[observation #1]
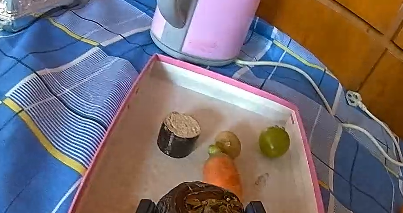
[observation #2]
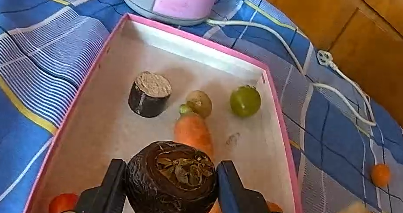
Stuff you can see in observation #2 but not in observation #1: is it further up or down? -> down
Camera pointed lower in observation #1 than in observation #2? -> no
